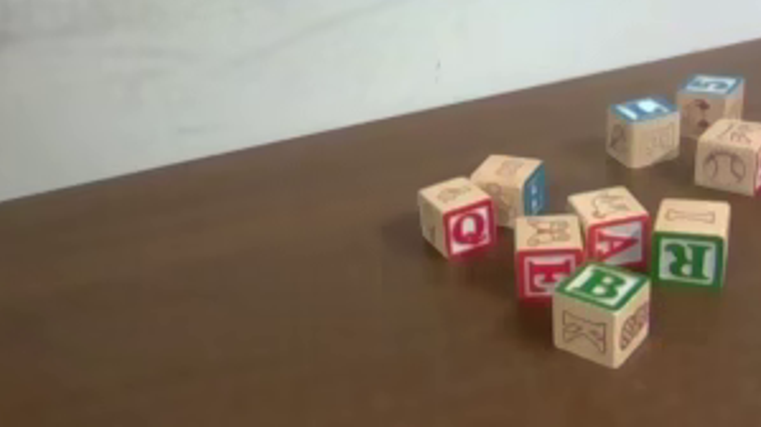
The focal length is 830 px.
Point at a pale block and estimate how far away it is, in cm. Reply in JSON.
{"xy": [601, 298], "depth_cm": 34.5}
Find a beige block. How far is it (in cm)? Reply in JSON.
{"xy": [736, 148], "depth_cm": 43.3}
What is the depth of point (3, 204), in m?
0.63
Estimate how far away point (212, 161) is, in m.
0.62
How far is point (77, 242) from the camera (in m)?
0.55
